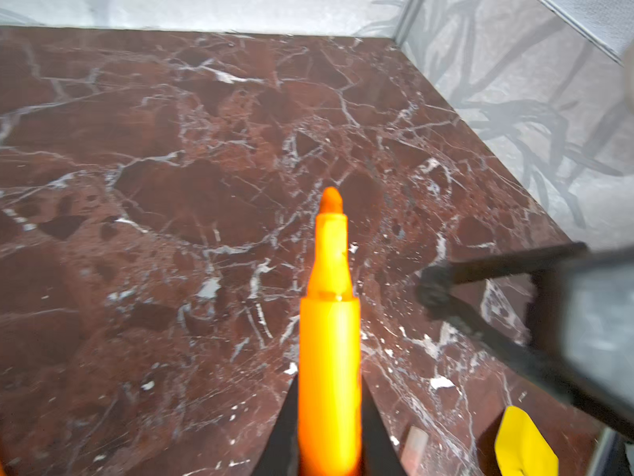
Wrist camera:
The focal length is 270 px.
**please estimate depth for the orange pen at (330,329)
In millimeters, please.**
59 mm

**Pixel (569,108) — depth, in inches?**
18 in

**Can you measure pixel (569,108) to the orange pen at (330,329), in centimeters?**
65 cm

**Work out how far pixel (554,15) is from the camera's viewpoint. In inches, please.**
17 in

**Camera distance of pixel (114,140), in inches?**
11 in

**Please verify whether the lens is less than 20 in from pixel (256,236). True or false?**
True

